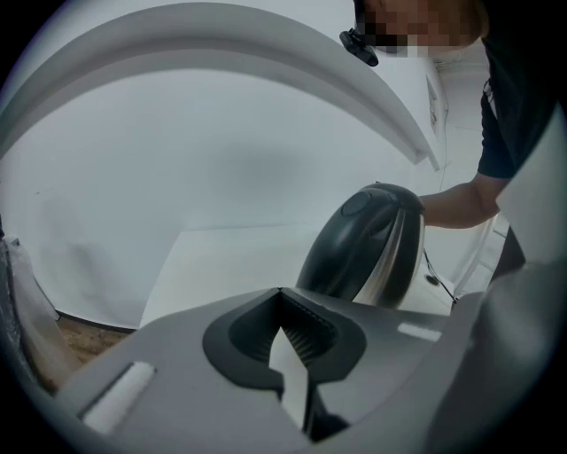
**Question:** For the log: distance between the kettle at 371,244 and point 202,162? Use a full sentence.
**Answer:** The vector from the kettle at 371,244 to point 202,162 has a length of 46.3 cm.

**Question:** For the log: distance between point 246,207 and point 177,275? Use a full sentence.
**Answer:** The vector from point 246,207 to point 177,275 has a length of 31.0 cm.

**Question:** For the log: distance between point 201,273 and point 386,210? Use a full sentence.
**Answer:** The vector from point 201,273 to point 386,210 has a length of 32.9 cm.

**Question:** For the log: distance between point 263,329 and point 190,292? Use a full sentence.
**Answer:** The vector from point 263,329 to point 190,292 has a length of 20.2 cm.

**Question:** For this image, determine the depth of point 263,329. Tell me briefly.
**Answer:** The z-distance from the camera to point 263,329 is 8.1 cm.

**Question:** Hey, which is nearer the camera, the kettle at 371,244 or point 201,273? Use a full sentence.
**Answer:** Looking at the kettle at 371,244 and point 201,273, the camera sits closer to the kettle at 371,244.

